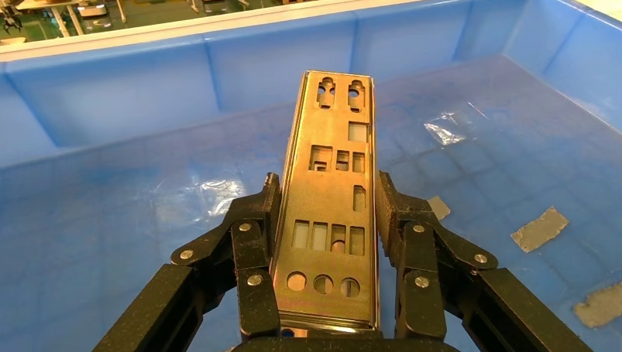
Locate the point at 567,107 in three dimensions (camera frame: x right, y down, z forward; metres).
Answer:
(0.253, -0.068, 0.330)

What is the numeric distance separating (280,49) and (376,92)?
4.18 inches

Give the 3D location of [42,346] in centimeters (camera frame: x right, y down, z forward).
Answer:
(-13.6, 8.7, 16.9)

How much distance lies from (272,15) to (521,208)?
9.59 inches

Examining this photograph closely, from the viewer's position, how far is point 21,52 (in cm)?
22.1

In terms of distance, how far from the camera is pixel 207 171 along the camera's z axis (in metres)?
0.252

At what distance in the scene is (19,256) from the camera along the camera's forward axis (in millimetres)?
201

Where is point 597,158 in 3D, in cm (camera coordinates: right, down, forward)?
(24.2, -1.4, 28.1)

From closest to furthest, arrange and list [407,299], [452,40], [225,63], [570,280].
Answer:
[407,299]
[570,280]
[225,63]
[452,40]

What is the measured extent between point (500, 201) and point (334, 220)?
6.22 inches

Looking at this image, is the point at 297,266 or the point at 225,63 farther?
the point at 225,63

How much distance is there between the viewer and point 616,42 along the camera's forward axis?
11.86 inches

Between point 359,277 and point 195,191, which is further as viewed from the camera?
point 195,191

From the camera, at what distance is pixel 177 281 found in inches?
3.68

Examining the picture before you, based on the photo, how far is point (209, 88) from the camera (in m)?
0.270

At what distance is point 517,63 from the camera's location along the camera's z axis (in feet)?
1.252

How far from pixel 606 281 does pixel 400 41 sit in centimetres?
24.6

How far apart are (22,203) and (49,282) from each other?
0.071 meters

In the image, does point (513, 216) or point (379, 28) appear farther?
point (379, 28)

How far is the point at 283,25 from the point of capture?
264mm

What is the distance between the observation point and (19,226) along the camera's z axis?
214mm

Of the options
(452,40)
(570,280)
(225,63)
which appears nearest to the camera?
(570,280)

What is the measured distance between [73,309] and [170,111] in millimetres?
153
